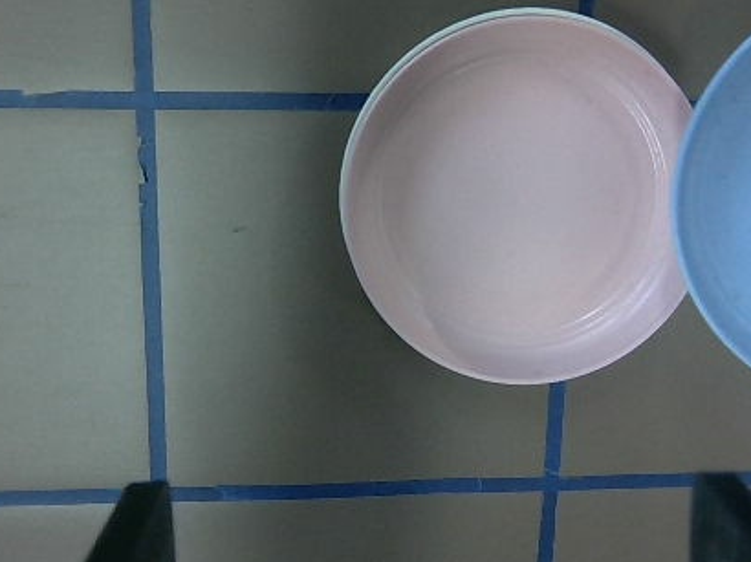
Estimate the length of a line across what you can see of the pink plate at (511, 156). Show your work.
Real span ≈ 21.1 cm
Opposite edges: (508, 381), (519, 10)
Span in pixels = √((519 - 508)² + (381 - 10)²) = 371 px
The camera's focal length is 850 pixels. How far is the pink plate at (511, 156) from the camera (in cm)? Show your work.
Depth = focal length × real span / span in pixels = 850 × 21.1 / 371 = 48.3 cm
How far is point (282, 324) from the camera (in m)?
0.510
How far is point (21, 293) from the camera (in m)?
0.499
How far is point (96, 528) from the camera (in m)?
0.530
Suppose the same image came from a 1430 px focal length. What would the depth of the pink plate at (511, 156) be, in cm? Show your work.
Depth = focal length × real span / span in pixels = 1430 × 21.1 / 371 = 81.3 cm
